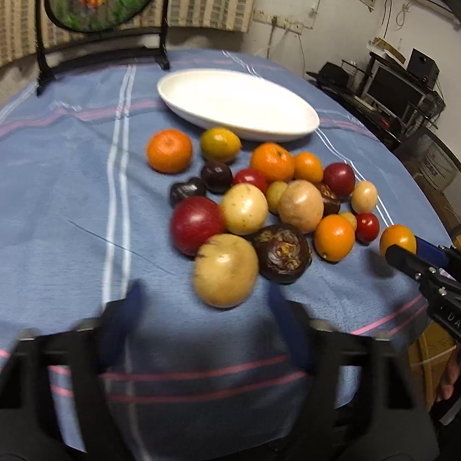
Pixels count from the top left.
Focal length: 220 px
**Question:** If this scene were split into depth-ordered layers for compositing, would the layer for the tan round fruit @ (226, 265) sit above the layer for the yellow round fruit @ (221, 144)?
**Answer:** Yes

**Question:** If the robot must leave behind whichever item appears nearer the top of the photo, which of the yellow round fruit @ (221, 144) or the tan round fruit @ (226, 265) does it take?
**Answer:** The tan round fruit

